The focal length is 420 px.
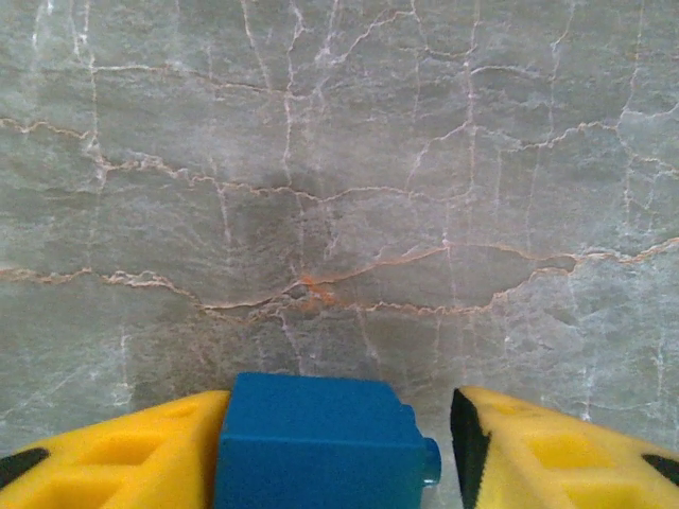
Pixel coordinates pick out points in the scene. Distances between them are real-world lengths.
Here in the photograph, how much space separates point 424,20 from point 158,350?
0.338 feet

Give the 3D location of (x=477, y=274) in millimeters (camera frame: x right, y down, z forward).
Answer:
(37, 5, 109)

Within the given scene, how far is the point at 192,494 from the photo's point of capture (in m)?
0.072

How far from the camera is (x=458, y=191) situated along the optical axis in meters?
0.106

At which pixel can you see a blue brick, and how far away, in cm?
[319,446], 7.1 cm

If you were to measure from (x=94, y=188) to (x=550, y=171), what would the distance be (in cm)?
11.3

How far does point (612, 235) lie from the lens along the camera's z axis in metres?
0.112

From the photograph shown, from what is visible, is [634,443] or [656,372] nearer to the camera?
[634,443]

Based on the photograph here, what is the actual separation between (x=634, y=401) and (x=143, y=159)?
146 mm

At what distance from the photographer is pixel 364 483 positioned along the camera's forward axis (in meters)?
0.073

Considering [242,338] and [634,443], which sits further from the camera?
[242,338]

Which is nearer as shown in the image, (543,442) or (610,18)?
(543,442)

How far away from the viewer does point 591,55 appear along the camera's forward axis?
0.107m

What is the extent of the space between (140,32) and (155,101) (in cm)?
1.5

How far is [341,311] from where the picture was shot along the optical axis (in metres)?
0.105

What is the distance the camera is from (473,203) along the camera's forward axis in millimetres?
107

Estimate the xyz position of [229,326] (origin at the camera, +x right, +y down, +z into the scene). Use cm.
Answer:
(-2.6, 1.7, 10.2)

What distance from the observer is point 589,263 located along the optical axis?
0.368 ft
